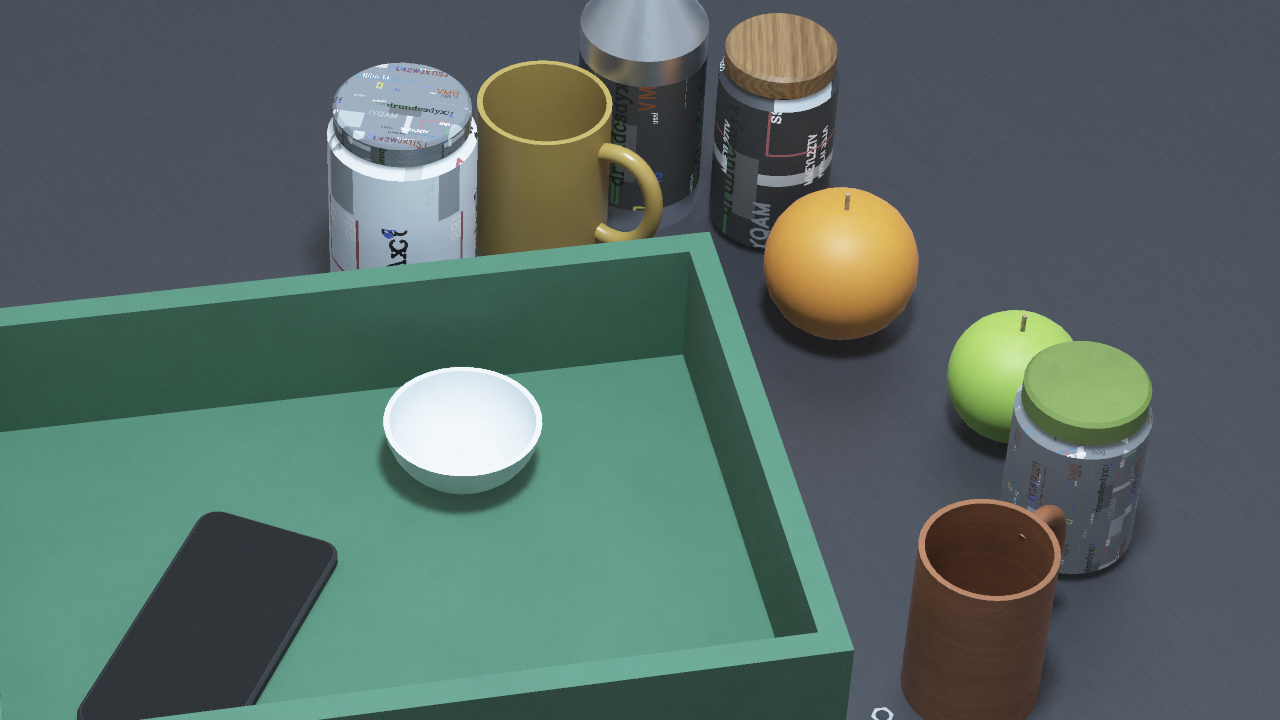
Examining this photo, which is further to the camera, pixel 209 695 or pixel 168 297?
pixel 168 297

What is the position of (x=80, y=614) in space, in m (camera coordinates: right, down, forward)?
(-0.272, 0.124, 1.767)

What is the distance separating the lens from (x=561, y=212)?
193.0 centimetres

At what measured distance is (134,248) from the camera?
197.2 cm

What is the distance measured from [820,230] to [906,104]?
221mm

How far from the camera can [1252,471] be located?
6.165ft

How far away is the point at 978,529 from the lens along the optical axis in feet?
5.683

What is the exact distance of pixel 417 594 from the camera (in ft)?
5.860

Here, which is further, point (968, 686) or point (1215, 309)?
point (1215, 309)

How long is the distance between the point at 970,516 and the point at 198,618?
14.77 inches

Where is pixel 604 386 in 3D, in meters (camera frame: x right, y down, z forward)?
(-0.019, 0.014, 1.902)

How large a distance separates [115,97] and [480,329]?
1.036 ft

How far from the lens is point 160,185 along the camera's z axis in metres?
2.012

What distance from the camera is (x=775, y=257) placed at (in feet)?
6.260

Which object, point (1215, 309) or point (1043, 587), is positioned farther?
point (1215, 309)

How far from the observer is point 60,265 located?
1.960 m

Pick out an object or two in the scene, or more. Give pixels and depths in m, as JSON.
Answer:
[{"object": "mug", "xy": [551, 162], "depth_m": 1.905}]

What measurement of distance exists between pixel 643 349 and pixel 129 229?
296 mm
